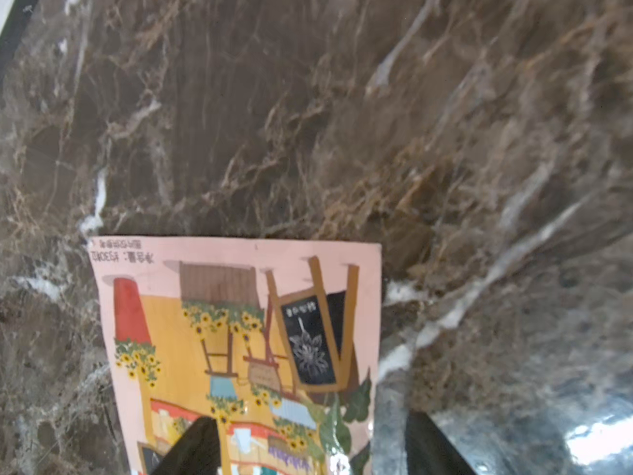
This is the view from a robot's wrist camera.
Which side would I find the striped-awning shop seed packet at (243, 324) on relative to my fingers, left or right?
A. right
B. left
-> B.
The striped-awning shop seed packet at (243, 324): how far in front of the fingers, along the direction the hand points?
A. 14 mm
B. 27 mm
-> B.
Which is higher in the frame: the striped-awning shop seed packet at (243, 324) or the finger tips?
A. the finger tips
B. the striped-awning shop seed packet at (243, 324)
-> B.
